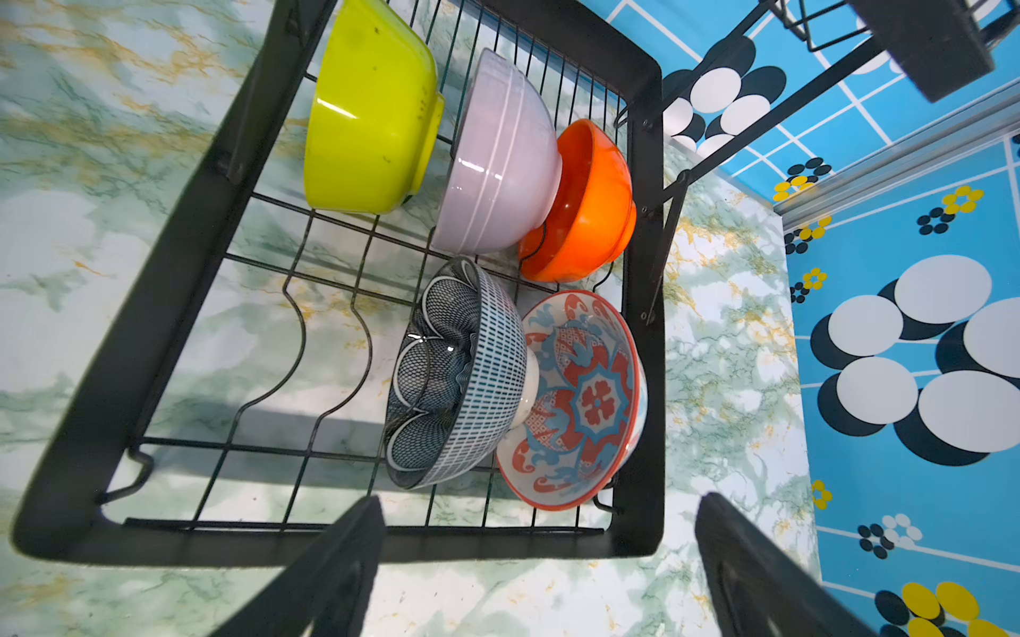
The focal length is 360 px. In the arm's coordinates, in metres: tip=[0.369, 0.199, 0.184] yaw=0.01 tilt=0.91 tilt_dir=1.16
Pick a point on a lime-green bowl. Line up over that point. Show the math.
Lime-green bowl: pixel (377, 107)
Going straight down, the gripper lands at: (446, 485)
Offset right in the image: about -0.055 m
Offset up in the image: about 0.158 m
Image right, in the arm's axes = (cos(yaw), sin(yaw)) = (cos(0.01), sin(0.01)) = (1.000, 0.010)
Image up, in the arm's axes = (-sin(yaw), cos(yaw)) = (-0.010, 1.000)
Move = offset right * image right + offset up * image up = -0.055 * (1.000, 0.010) + 0.158 * (-0.010, 1.000) = (-0.057, 0.157) m
Target = tip + move = (0.369, 0.199) + (-0.057, 0.157) = (0.312, 0.356) m
Length of the move = sqrt((-0.057)^2 + 0.157^2) = 0.167 m
Lined up already (within 0.02 m)? 0.167 >= 0.02, so no
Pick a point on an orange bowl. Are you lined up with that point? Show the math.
Orange bowl: pixel (582, 237)
Going straight down, the gripper lands at: (446, 485)
Offset right in the image: about 0.069 m
Offset up in the image: about 0.131 m
Image right, in the arm's axes = (cos(yaw), sin(yaw)) = (cos(0.01), sin(0.01)) = (1.000, 0.010)
Image up, in the arm's axes = (-sin(yaw), cos(yaw)) = (-0.010, 1.000)
Move = offset right * image right + offset up * image up = 0.069 * (1.000, 0.010) + 0.131 * (-0.010, 1.000) = (0.068, 0.132) m
Target = tip + move = (0.369, 0.199) + (0.068, 0.132) = (0.437, 0.331) m
Length of the move = sqrt(0.068^2 + 0.132^2) = 0.148 m
Lined up (within 0.02 m)? 0.148 >= 0.02, so no
